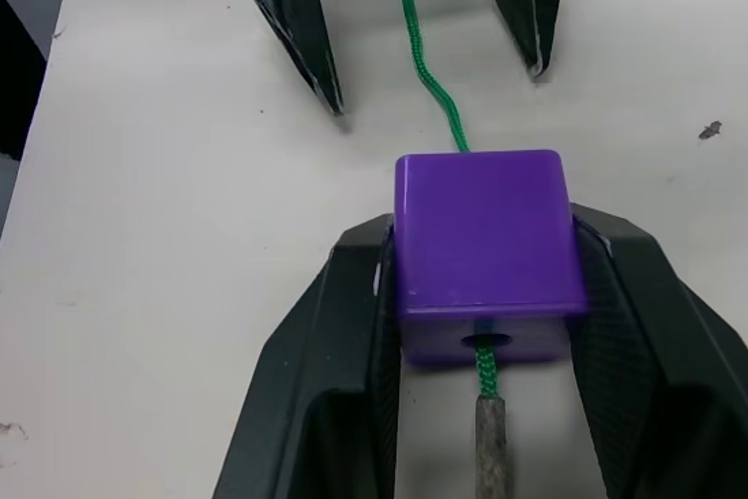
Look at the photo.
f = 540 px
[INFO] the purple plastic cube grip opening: 3 cm
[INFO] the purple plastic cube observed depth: 8 cm
